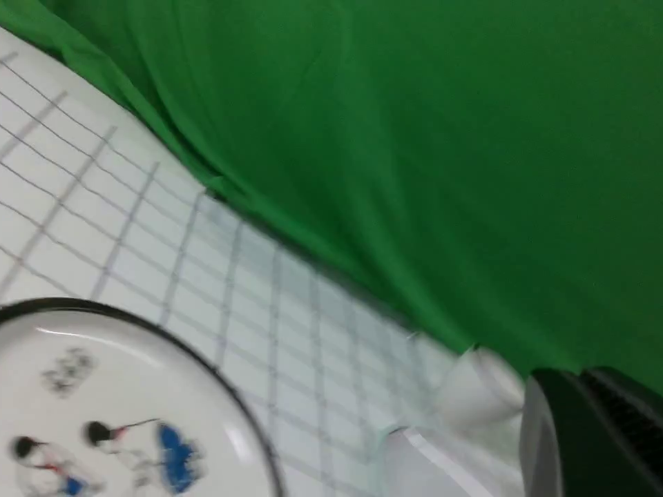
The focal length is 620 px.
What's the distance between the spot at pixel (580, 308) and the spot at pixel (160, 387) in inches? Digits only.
22.5
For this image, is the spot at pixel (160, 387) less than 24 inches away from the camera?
yes
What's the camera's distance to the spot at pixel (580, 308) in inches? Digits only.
30.3
